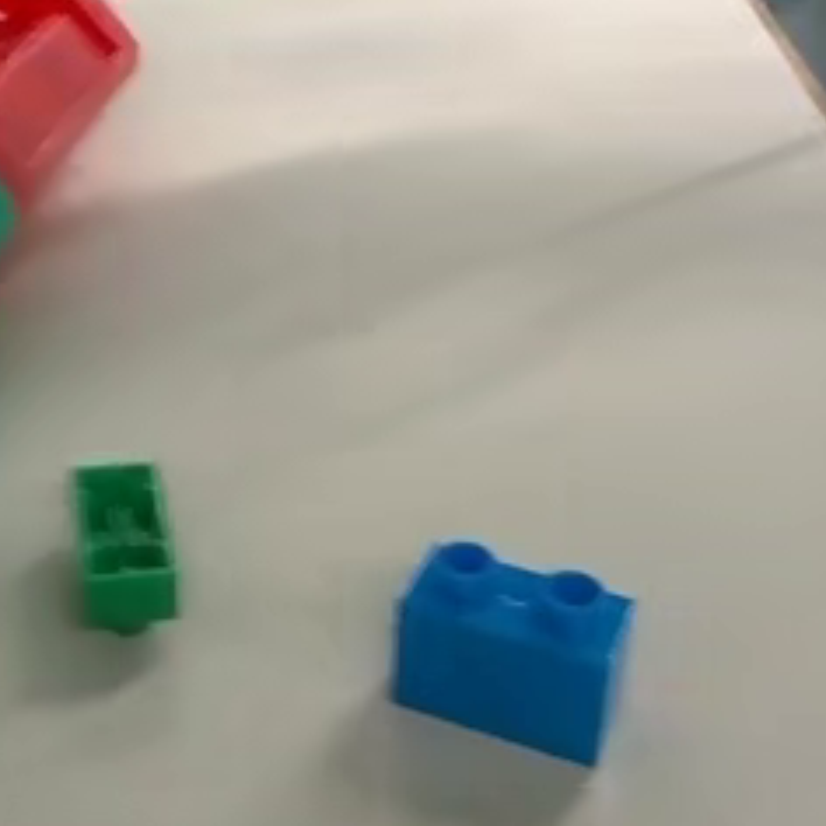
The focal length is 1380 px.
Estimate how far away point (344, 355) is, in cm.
30.5
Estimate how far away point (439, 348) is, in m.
0.310
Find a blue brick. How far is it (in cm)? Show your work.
Pixel: (509, 652)
Edges: (395, 618), (619, 678)
Apparent span = sqrt((619 - 395)^2 + (678 - 618)^2) = 232 px
True span ≈ 3.3 cm
Distance from the camera = focal length * true span / apparent span = 1380 * 3.3 / 232 = 19.6 cm
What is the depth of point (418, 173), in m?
0.399
